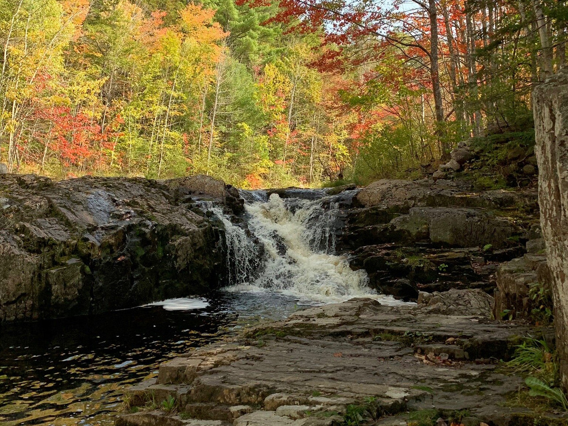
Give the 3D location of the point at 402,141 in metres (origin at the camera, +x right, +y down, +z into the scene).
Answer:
(3.61, -2.18, 12.62)

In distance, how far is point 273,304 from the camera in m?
7.92

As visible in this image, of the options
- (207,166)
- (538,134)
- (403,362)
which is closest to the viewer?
(538,134)

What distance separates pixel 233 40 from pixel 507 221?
26276 mm

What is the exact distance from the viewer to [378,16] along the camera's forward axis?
11.7 meters

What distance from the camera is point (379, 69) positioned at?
1283 centimetres

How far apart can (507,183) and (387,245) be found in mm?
3163

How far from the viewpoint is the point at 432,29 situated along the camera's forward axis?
11.6 m

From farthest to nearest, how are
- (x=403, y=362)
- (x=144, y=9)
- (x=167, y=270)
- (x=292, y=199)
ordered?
(x=144, y=9) → (x=292, y=199) → (x=167, y=270) → (x=403, y=362)

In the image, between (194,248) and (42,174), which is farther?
(42,174)

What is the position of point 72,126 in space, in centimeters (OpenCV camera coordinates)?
(-884, -363, 1731)

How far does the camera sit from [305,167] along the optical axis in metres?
29.0

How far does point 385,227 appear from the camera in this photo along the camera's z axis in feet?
30.8

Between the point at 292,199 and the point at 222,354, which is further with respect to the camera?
the point at 292,199

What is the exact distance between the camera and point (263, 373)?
9.44 feet

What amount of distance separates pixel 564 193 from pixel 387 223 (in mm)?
7645

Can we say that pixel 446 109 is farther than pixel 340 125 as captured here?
No

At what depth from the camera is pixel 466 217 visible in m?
8.38

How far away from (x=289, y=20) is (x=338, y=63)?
1935mm

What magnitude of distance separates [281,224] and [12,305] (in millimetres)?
6640

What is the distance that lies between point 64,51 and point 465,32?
17032 mm

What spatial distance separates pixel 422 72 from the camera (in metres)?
14.1

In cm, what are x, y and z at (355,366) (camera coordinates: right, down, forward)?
(51, 108, 292)
